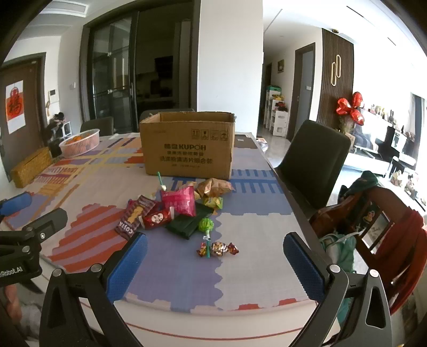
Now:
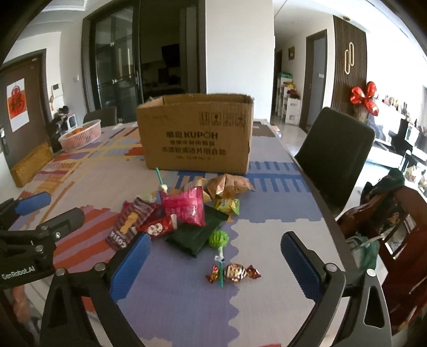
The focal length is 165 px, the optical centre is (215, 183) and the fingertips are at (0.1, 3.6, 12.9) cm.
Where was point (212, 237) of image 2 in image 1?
[201, 222]
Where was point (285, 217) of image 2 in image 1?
[260, 211]
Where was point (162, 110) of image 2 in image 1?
[161, 126]
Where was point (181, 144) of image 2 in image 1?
[176, 154]
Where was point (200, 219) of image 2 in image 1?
[192, 210]
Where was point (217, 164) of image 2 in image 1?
[205, 171]
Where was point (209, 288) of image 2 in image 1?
[199, 260]
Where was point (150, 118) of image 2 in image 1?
[150, 132]
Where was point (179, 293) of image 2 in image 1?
[175, 265]
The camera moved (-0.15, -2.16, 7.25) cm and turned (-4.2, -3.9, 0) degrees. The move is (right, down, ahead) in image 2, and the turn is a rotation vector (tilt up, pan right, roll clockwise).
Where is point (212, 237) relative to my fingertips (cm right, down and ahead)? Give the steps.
Match in image 1: (201, 222)
Lens distortion: small
Corrected for the turn = (201, 222) rotated by (4.2, 3.9, 0) degrees = (212, 209)
Disparity in y = 209 - 237 = -28 px
Pixels from centre = 209 - 183 = 26 px
Depth = (focal length * move down - pixels from centre * move ahead) / disparity = (165 * (-2.16) - 26 * 7.25) / (-28) = (-356.4 - 188.5) / (-28) = -544.9 / (-28) = 19.5 cm
Right of the camera ~ -0.4 cm
Down from the camera ~ 6.5 cm
Offset = (right, down, depth) - fingertips = (-0.4, 6.5, 19.5) - (0.1, 3.6, 12.9) = (-0.5, 2.9, 6.6) cm
Would the fingertips close on that exact spot? no
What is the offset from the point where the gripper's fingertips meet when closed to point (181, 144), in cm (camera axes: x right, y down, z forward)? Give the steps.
Match in image 1: (176, 154)
Lens distortion: small
Corrected for the turn = (176, 154) rotated by (4.2, 3.9, 0) degrees = (187, 142)
Disparity in x = 187 - 181 = 6 px, too small to triangulate
Estimated depth ~ 31.4 cm
Right of the camera ~ -6.7 cm
Down from the camera ~ -7.8 cm
Offset = (right, down, depth) - fingertips = (-6.7, -7.8, 31.4) - (0.1, 3.6, 12.9) = (-6.8, -11.4, 18.5) cm
Would the fingertips close on that exact spot? no
